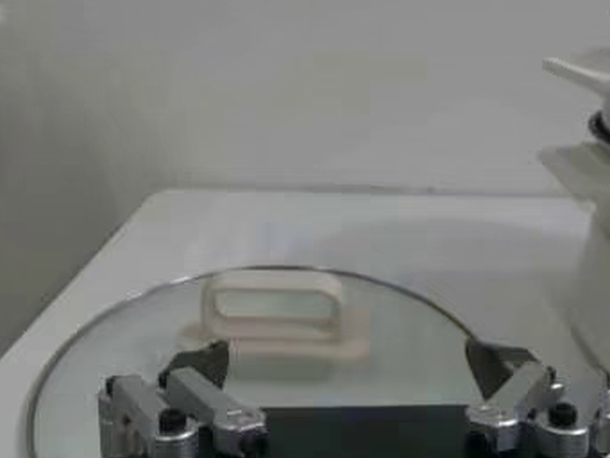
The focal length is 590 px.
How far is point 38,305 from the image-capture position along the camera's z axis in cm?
79.7

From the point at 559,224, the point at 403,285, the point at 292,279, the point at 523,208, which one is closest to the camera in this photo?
the point at 292,279

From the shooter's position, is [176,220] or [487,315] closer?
[487,315]

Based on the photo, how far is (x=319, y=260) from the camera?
533 millimetres

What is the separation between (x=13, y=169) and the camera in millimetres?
725

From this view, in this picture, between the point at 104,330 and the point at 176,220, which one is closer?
the point at 104,330

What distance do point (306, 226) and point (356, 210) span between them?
7.2 cm

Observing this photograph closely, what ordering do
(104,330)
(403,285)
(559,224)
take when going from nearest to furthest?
(104,330) < (403,285) < (559,224)

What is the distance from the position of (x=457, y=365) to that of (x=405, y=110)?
0.36 metres

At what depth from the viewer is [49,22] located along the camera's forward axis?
65.5 centimetres

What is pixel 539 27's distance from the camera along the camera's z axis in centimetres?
61.8

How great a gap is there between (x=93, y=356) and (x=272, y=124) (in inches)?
14.46

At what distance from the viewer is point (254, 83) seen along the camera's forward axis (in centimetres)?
66.4

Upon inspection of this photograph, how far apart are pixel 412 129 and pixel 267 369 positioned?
15.17 inches

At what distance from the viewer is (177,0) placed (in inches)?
25.05

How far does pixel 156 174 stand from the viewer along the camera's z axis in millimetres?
715

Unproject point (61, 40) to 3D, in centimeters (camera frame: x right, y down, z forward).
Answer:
(-27.5, -21.3, 66.2)

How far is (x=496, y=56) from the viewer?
0.63 metres

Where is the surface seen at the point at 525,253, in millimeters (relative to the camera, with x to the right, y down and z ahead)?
(206, 22, 546)

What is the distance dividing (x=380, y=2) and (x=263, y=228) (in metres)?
0.27

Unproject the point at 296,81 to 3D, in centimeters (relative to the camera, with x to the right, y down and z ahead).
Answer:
(-1.0, -16.7, 66.0)

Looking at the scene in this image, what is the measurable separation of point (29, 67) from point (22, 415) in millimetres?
468

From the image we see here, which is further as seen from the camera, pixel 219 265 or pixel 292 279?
pixel 219 265
